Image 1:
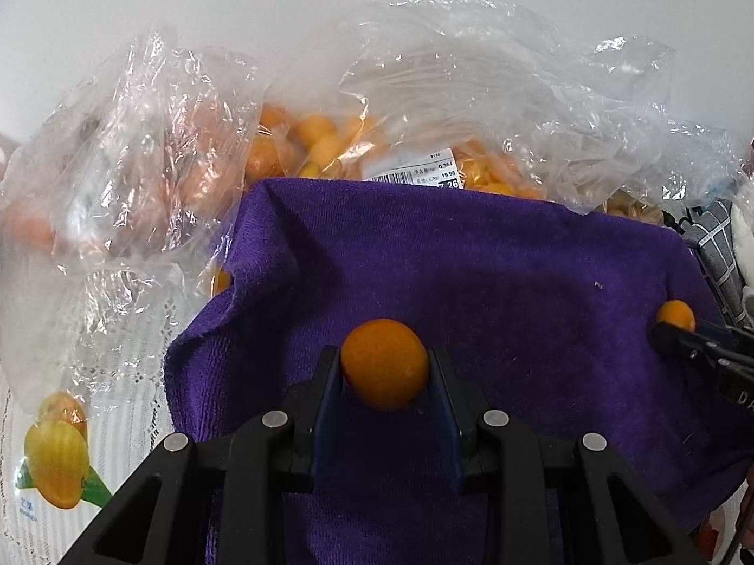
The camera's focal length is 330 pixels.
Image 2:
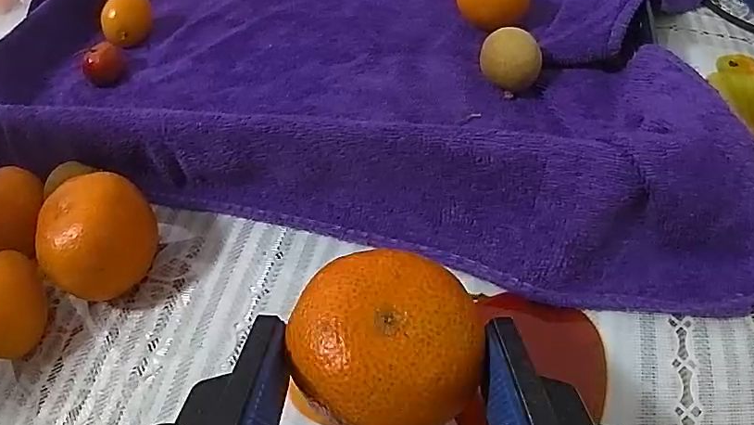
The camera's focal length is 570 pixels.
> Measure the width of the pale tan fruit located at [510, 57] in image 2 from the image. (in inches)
0.9
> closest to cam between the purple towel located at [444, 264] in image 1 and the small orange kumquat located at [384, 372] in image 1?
small orange kumquat
